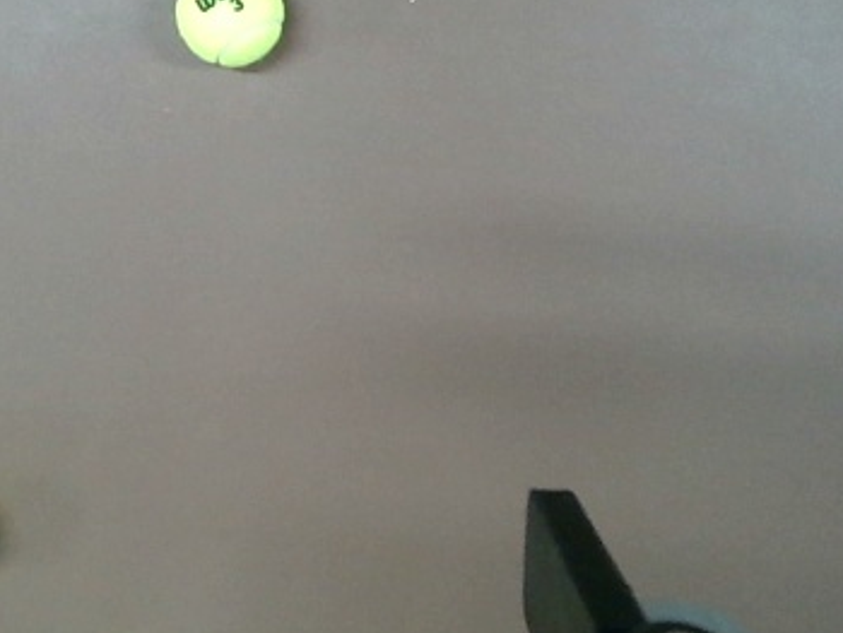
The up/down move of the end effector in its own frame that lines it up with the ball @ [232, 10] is 5.3 in up.
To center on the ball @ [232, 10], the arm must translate left.
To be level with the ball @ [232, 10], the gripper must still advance 16.8 in.
